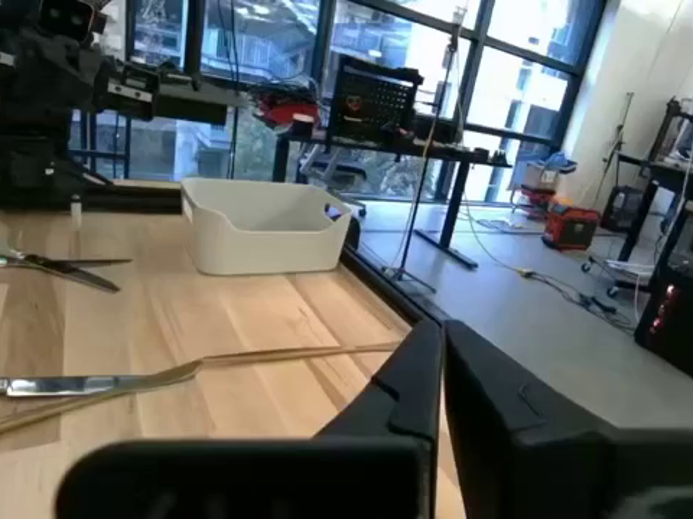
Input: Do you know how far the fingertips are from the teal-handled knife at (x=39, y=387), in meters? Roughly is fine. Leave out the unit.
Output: 0.34
